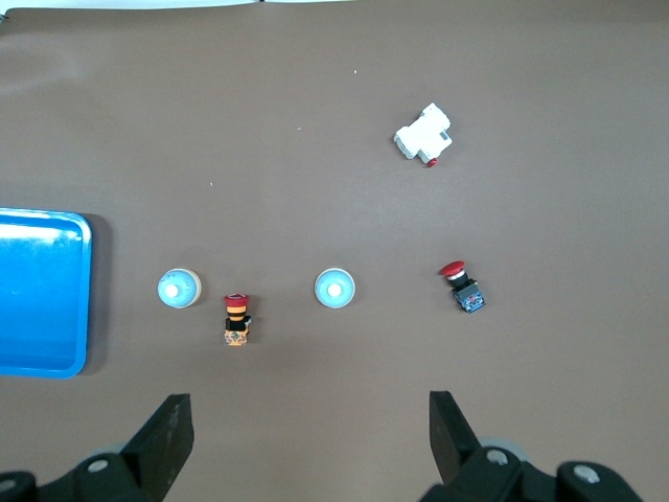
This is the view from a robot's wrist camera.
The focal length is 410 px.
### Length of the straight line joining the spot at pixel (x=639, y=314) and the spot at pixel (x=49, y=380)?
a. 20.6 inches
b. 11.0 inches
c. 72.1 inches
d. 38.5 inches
d. 38.5 inches

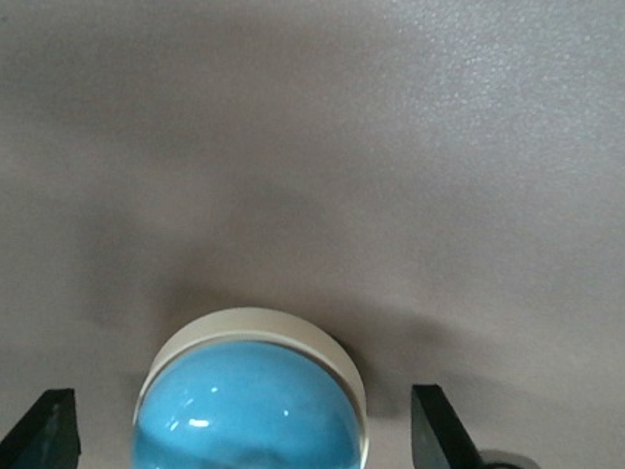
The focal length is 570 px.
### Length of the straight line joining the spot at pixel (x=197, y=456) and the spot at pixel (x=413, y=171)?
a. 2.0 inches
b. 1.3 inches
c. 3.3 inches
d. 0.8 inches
c. 3.3 inches

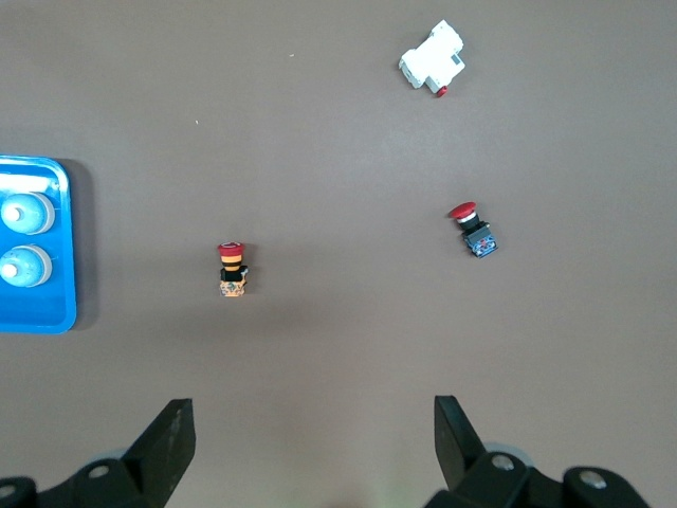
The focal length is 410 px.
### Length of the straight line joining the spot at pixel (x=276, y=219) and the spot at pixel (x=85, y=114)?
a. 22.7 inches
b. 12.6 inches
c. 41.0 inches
b. 12.6 inches

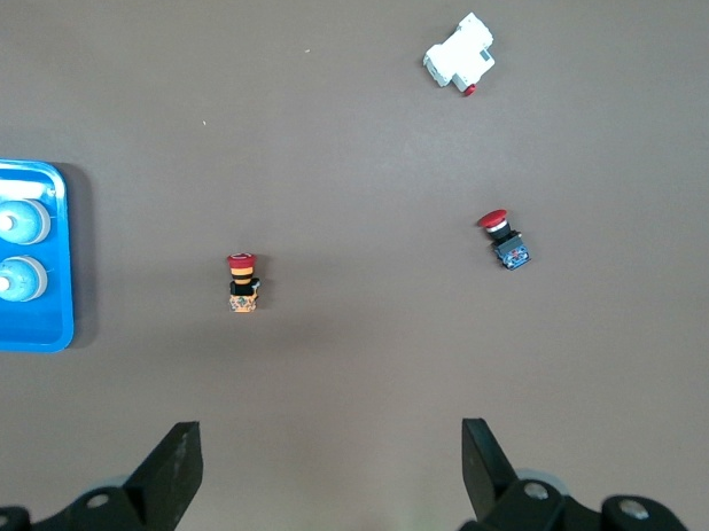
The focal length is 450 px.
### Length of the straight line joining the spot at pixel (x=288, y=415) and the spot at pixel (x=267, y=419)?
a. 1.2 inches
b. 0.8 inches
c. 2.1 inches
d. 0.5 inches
a. 1.2 inches

